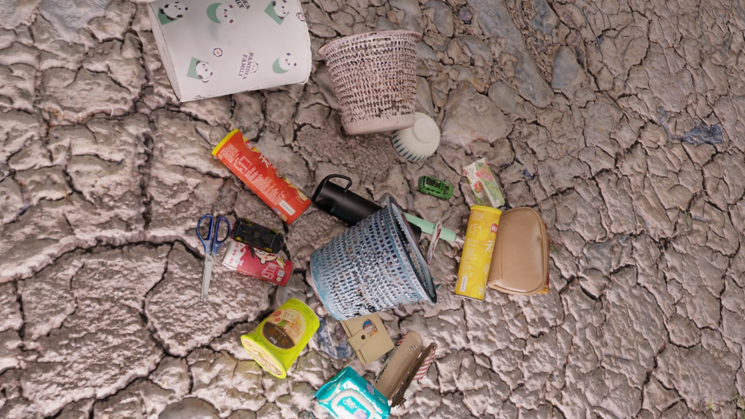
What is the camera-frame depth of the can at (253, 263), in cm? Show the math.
Opposite edges: (226, 252), (291, 275)
True size across the line of sight ≈ 13.5 cm
Apparent size = sqrt((291 - 226)^2 + (275 - 252)^2) = 69 px
Focal length ≈ 530 px
Distance from the camera = focal length * true size / apparent size = 530 * 13.5 / 69 = 103.7 cm
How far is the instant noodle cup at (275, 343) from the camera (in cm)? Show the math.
Opposite edges: (257, 363), (313, 310)
True size across the line of sight ≈ 14.6 cm
Apparent size = sqrt((313 - 257)^2 + (363 - 310)^2) = 77 px
Distance from the camera = focal length * true size / apparent size = 530 * 14.6 / 77 = 100.5 cm
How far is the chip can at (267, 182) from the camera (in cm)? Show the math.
Opposite edges: (222, 139), (300, 215)
True size across the line of sight ≈ 22.1 cm
Apparent size = sqrt((300 - 222)^2 + (215 - 139)^2) = 109 px
Distance from the camera = focal length * true size / apparent size = 530 * 22.1 / 109 = 107.5 cm
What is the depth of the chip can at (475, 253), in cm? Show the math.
Opposite edges: (486, 206), (468, 297)
True size across the line of sight ≈ 21.3 cm
Apparent size = sqrt((486 - 468)^2 + (297 - 206)^2) = 93 px
Distance from the camera = focal length * true size / apparent size = 530 * 21.3 / 93 = 121.4 cm
